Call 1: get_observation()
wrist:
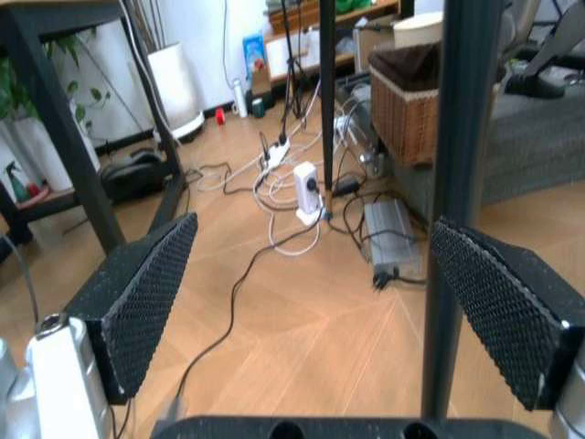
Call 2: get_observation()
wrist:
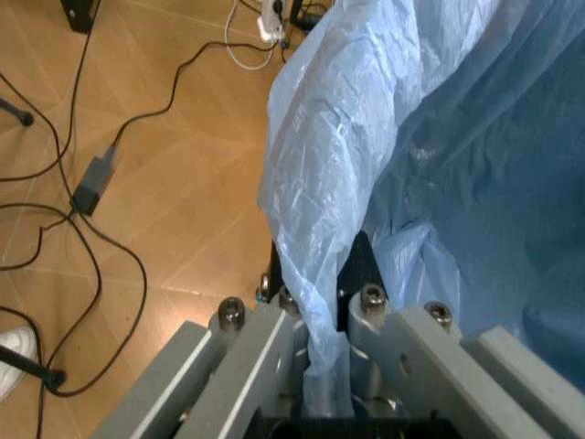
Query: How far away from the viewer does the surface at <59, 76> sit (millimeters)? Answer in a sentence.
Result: It's roughly 945mm from the lens.
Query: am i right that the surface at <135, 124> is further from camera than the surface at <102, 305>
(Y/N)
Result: Y
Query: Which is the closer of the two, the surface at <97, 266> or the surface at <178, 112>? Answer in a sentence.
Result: That's the surface at <97, 266>.
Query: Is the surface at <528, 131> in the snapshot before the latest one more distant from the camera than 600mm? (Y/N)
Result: Y
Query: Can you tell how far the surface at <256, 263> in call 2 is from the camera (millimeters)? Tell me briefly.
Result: Around 885mm.
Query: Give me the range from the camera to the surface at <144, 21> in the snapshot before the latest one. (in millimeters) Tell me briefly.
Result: Somewhere near 2106mm.
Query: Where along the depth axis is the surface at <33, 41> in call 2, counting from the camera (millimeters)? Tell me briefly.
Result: 967mm, roughly.
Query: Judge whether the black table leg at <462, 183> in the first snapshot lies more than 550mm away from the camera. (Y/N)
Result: N
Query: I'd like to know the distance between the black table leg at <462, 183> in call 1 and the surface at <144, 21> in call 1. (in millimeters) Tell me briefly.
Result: approx 2413mm
